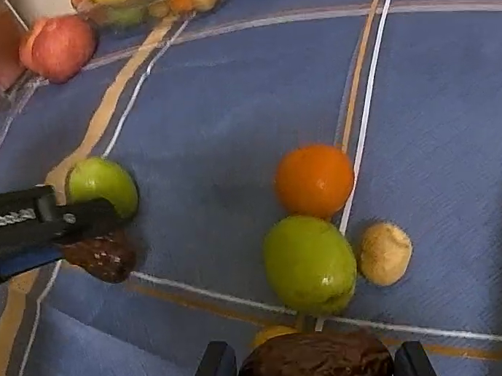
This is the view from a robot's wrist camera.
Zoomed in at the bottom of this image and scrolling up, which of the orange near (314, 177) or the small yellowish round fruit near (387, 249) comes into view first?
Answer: the small yellowish round fruit
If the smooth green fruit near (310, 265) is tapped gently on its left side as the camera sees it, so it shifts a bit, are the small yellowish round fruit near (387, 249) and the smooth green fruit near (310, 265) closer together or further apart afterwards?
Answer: closer together
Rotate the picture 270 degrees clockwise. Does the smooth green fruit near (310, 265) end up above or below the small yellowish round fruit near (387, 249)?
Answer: below
